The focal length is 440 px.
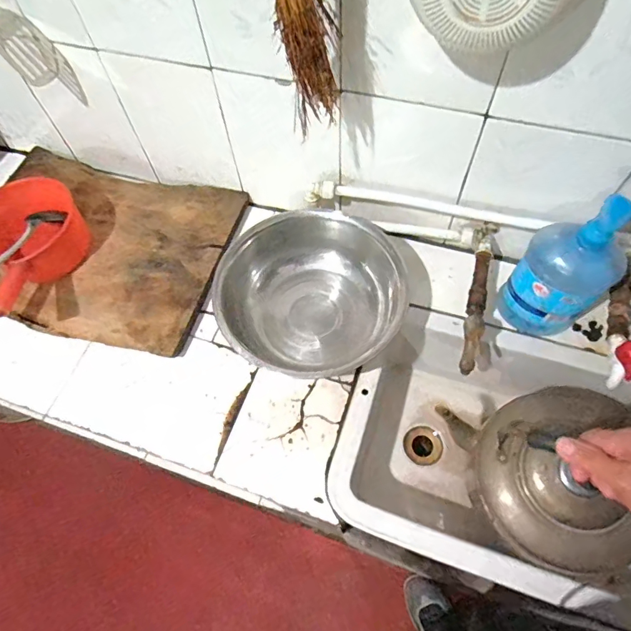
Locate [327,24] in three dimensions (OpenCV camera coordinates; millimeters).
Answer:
(13, -317, 482)

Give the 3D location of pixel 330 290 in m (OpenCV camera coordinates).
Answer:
(0.028, -0.045, 0.812)

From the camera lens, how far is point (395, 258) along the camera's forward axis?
28.58 inches

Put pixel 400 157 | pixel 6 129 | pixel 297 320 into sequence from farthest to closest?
pixel 6 129
pixel 297 320
pixel 400 157

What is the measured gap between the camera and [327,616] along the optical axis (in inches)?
47.67

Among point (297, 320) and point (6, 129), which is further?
point (6, 129)

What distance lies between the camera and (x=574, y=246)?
1.908 ft

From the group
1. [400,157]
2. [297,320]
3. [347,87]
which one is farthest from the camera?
[297,320]

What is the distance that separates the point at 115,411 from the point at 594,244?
747 millimetres

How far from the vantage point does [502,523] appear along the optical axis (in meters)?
0.567

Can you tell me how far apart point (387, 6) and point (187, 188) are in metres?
0.521

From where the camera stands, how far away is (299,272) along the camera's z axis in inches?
32.36

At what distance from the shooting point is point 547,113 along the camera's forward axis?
0.548m

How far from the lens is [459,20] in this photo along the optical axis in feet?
1.388

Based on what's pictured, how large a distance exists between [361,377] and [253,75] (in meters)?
0.495

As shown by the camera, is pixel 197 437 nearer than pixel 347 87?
No

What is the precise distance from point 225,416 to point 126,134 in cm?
57.7

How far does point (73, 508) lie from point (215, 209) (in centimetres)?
117.5

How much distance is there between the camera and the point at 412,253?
833 millimetres

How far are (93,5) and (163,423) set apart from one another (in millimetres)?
631

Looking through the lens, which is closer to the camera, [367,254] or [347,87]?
[347,87]

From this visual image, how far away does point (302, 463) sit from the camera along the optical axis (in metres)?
0.678

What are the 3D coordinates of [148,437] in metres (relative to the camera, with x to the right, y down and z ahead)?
(-0.267, 0.195, 0.708)
